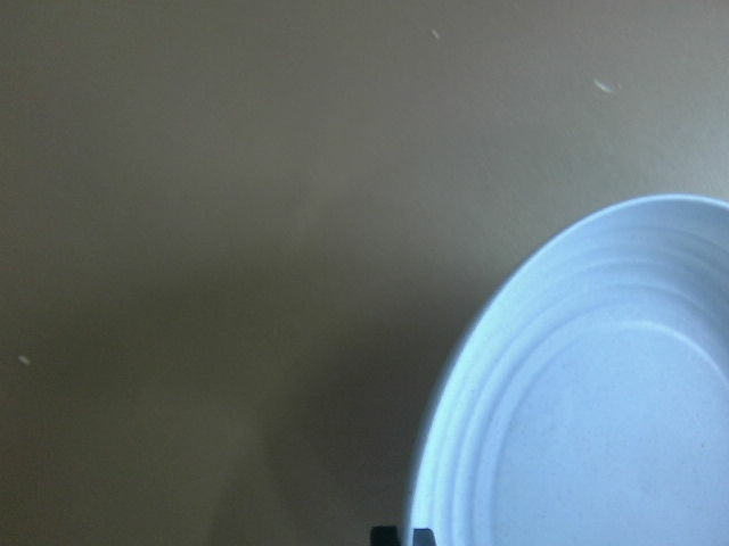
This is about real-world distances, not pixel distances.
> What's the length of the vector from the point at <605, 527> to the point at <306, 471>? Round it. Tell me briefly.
I get 12 cm.
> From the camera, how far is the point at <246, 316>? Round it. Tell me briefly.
Close to 21 cm.
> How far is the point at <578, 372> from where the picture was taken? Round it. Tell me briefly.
Close to 20 cm.
